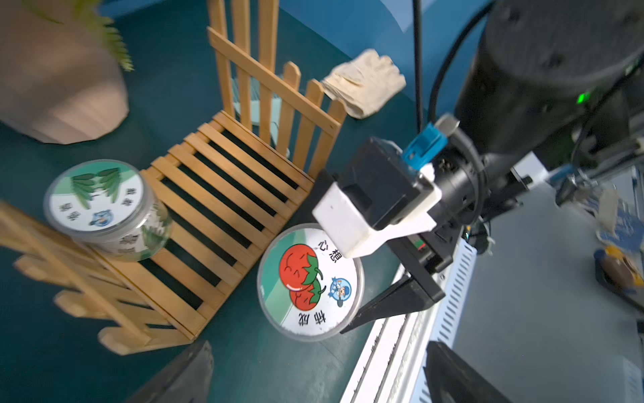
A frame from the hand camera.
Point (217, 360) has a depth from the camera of 28.1 centimeters.
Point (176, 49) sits 44.5 centimeters from the camera.
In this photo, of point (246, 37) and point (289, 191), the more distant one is point (289, 191).
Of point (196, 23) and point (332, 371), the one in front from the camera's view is point (332, 371).
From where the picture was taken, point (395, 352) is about 33.8 centimeters away.
